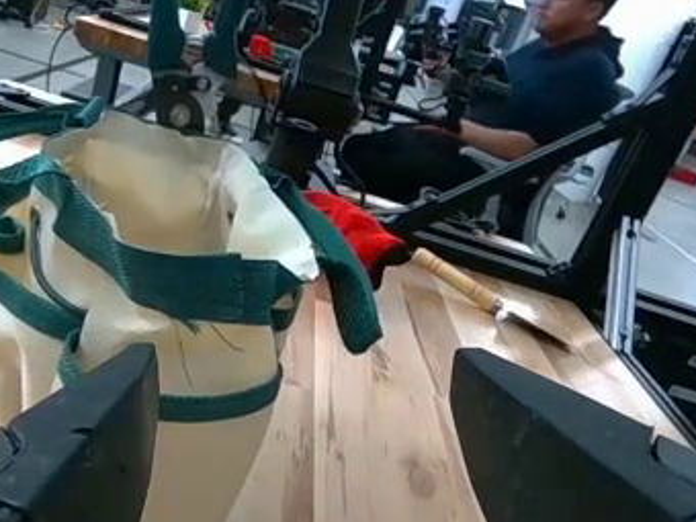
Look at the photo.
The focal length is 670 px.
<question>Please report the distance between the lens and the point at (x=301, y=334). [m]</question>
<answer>0.461</answer>
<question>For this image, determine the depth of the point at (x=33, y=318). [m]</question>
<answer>0.177</answer>
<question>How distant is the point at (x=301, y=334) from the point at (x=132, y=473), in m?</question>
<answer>0.377</answer>
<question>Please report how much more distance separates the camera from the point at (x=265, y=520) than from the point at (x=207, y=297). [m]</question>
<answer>0.120</answer>
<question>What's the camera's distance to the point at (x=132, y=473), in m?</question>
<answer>0.085</answer>
